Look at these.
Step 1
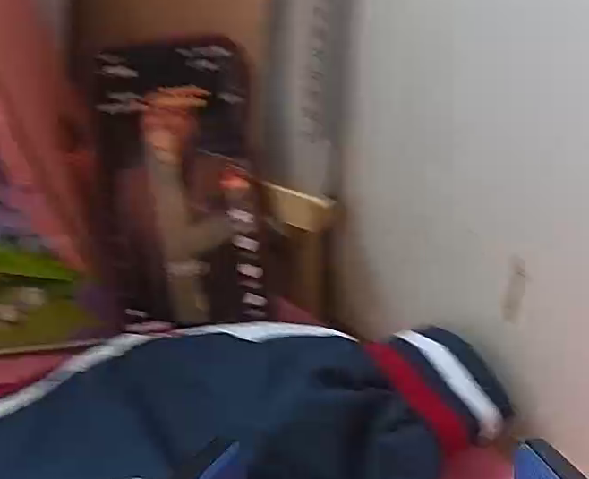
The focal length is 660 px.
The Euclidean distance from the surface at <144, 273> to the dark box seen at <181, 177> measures 2in.
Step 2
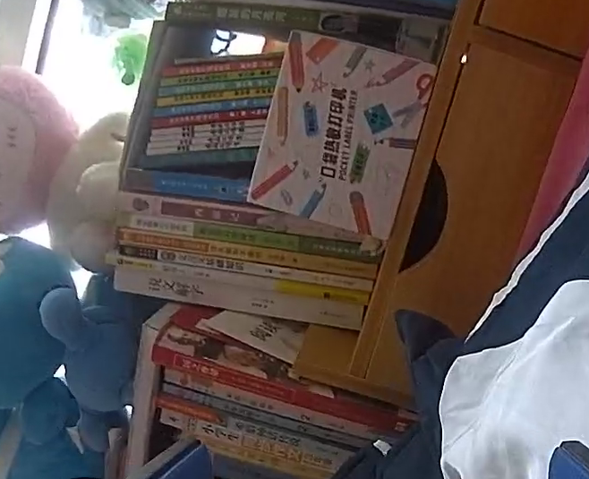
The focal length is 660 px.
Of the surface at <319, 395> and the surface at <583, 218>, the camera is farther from the surface at <319, 395>.
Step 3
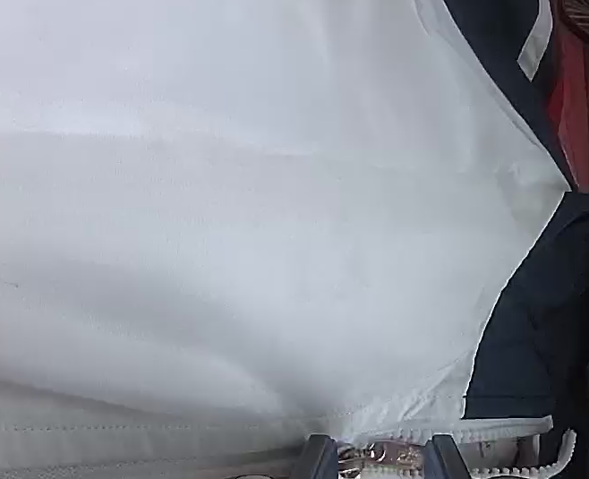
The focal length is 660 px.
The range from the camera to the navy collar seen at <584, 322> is 10in.
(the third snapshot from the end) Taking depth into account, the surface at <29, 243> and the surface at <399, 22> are 8in apart.
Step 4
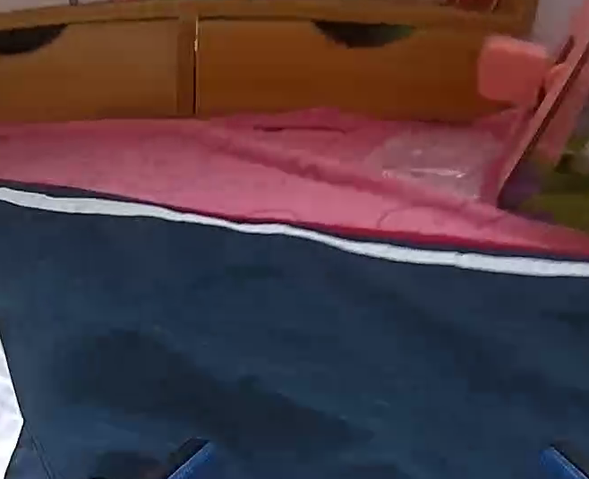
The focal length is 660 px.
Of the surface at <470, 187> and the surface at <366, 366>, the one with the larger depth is the surface at <470, 187>.
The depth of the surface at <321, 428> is 7in.
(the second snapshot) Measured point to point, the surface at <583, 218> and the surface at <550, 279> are 1in apart.
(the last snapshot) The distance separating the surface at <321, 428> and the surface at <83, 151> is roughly 11in.
